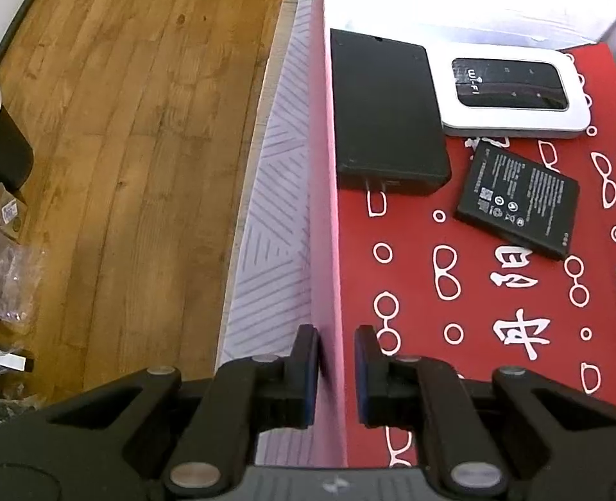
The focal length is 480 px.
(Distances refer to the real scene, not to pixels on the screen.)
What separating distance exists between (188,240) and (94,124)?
15.57 inches

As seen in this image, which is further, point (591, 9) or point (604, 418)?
point (591, 9)

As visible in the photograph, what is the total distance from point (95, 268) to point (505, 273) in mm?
913

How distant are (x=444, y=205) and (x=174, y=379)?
0.171 metres

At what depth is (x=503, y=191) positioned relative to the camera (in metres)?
0.219

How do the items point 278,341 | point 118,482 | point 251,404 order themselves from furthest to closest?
point 278,341 → point 251,404 → point 118,482

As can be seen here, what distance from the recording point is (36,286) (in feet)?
3.054

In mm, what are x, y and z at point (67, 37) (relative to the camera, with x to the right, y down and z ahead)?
(-686, -582, 1128)

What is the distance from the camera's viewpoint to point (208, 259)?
37.49 inches

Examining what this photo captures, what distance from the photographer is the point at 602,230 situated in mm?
217

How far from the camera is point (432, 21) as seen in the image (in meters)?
0.250

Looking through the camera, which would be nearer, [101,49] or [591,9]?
[591,9]

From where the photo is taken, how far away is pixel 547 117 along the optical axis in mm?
229

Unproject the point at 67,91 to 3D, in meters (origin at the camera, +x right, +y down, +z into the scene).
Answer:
(-0.625, -0.397, 1.074)

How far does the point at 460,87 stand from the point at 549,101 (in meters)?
0.052

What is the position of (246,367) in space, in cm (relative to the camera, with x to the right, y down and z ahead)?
(-1.3, 2.5, 10.0)

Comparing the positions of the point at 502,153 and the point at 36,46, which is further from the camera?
the point at 36,46

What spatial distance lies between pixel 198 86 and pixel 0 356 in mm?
759

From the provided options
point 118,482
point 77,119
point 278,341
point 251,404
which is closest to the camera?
point 118,482

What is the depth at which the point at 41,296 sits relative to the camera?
3.037 ft

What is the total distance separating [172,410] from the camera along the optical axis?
86 millimetres

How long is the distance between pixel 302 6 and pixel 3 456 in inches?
11.42

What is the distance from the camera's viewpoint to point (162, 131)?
3.407 ft
